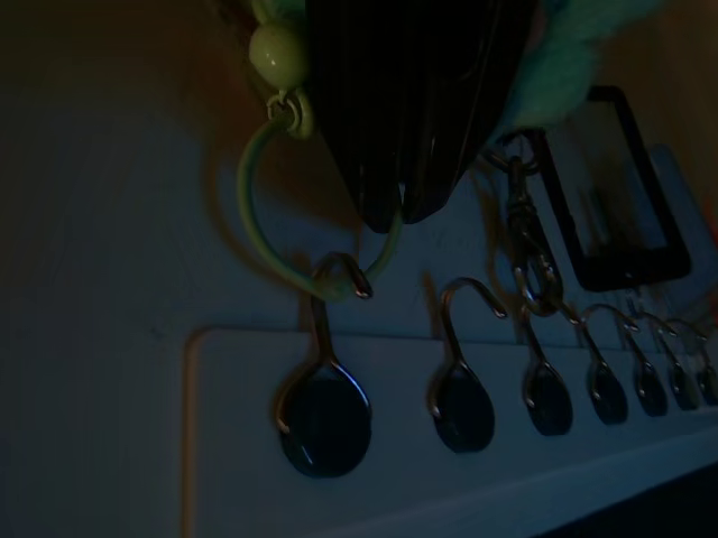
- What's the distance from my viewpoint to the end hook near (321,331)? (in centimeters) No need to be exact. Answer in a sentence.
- The distance between the lens and the end hook near (321,331) is 9cm.
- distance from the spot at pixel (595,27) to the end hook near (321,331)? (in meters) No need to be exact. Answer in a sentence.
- As the crow flies, the spot at pixel (595,27) to the end hook near (321,331) is 0.08m.
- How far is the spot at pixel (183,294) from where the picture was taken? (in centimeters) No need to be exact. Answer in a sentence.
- The distance between the lens and the spot at pixel (183,294) is 9cm.
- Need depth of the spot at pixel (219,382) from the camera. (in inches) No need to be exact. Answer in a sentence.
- Looking through the camera, the spot at pixel (219,382) is about 3in away.
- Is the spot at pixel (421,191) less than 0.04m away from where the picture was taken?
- No
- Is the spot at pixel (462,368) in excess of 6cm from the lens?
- Yes
